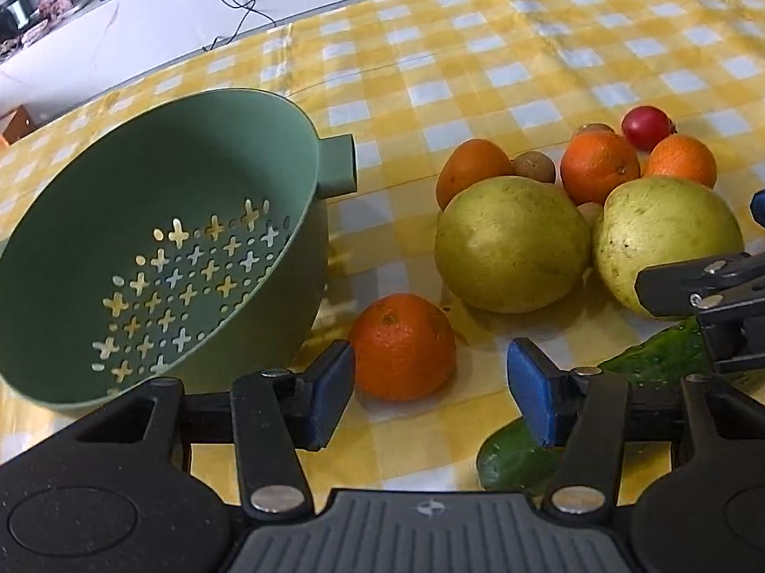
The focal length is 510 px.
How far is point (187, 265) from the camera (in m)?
0.290
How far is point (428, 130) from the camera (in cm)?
34.1
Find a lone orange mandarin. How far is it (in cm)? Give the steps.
Pixel: (405, 347)
Opposite edges: (394, 293), (412, 401)
Span in the image = √((412 - 394)² + (401 - 293)²) = 109 px
Actual span ≈ 4.5 cm
Distance = focal length × actual span / span in the image = 510 × 4.5 / 109 = 21.1 cm
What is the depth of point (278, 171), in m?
0.277
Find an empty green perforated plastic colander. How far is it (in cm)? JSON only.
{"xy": [153, 243], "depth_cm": 29.6}
